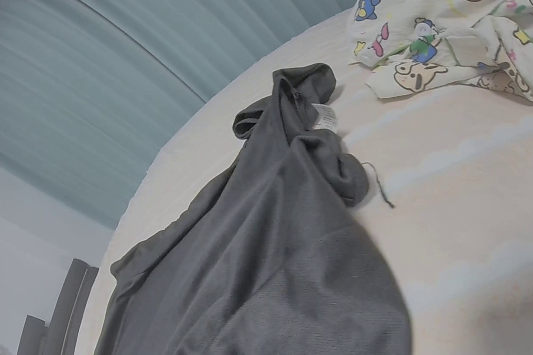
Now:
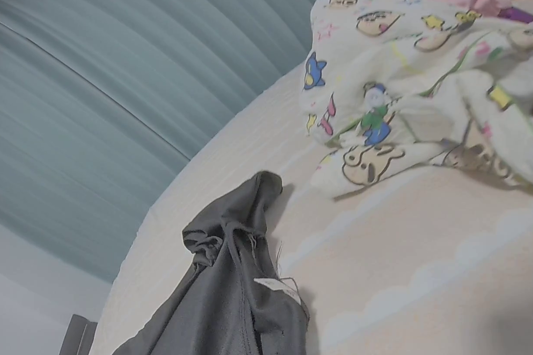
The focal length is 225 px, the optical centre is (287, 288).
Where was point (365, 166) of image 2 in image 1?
[414, 75]
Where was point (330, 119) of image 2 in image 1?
[382, 42]
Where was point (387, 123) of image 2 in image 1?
[434, 47]
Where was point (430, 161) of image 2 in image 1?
[467, 81]
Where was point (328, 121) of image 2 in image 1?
[380, 43]
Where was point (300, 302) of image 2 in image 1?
[357, 163]
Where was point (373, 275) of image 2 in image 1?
[424, 144]
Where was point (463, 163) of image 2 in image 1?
[493, 84]
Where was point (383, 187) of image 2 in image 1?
[428, 95]
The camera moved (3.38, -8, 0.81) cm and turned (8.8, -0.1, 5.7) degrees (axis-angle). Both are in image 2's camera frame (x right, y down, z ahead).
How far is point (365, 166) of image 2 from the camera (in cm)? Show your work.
Same point in image 1: (414, 75)
Lens distortion: too large to triangulate
Estimated depth ≈ 15.1 cm
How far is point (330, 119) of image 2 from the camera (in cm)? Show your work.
Same point in image 1: (382, 42)
Lens distortion: too large to triangulate
Estimated depth ≈ 17.3 cm
